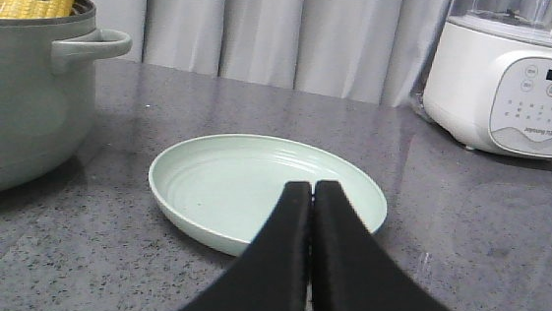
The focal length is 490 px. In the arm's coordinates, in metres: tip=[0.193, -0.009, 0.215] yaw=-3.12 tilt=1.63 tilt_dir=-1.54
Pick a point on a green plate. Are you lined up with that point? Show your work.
Green plate: at (226, 180)
Spot straight below the gripper: below the image
Gap right in the image: about -0.050 m
Gap up in the image: about 0.291 m
Image right, in the arm's axes = (cos(yaw), sin(yaw)) = (cos(-3.12), sin(-3.12)) = (-1.000, -0.022)
Image up, in the arm's axes = (-sin(yaw), cos(yaw)) = (0.022, -1.000)
Move = gap right * image right + gap up * image up = -0.050 * (-1.000, -0.022) + 0.291 * (0.022, -1.000) = (0.056, -0.290) m
Goal = tip + move = (0.193, -0.009) + (0.056, -0.290) = (0.249, -0.299) m
Distance to move = sqrt(0.056^2 + (-0.290)^2) = 0.295 m
Lined up (within 0.02 m)? 0.295 >= 0.02, so no
